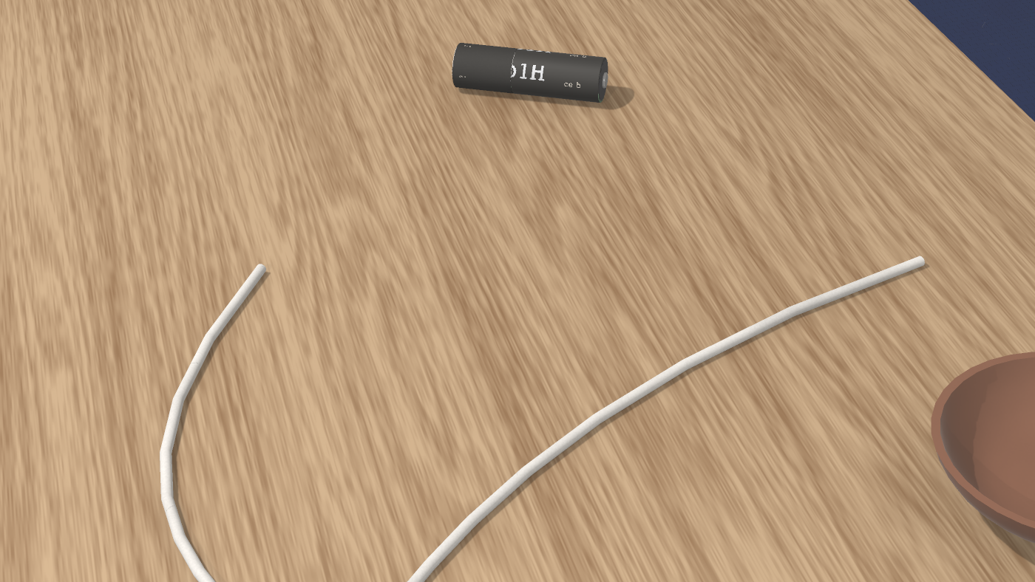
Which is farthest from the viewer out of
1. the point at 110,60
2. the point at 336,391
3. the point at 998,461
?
the point at 110,60

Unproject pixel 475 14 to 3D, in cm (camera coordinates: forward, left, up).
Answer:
(87.8, 2.1, 14.0)

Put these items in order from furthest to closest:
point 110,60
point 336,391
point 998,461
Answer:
1. point 110,60
2. point 336,391
3. point 998,461

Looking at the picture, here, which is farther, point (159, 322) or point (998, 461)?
point (159, 322)

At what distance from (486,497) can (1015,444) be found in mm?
183

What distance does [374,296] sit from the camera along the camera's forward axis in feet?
2.24

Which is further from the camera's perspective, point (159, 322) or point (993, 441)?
point (159, 322)

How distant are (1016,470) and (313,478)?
9.45 inches

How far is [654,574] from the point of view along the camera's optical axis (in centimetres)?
55.7

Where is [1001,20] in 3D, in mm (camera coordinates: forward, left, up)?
(2814, -786, 440)

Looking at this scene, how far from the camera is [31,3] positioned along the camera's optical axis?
90.1cm

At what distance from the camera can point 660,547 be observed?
0.57 meters

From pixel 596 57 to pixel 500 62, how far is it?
0.04 m

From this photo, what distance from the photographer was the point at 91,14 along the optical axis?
2.918ft

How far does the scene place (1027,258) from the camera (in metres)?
0.69

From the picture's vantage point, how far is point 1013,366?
603 mm

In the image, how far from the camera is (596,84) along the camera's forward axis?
78.9 centimetres

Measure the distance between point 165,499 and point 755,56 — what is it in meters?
0.39

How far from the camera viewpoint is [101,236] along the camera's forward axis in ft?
2.37

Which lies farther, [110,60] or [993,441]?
[110,60]

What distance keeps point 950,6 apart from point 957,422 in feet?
7.85

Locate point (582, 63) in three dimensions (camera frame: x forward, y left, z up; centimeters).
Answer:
(79.2, -3.0, 10.4)

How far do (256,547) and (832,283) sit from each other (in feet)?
0.83
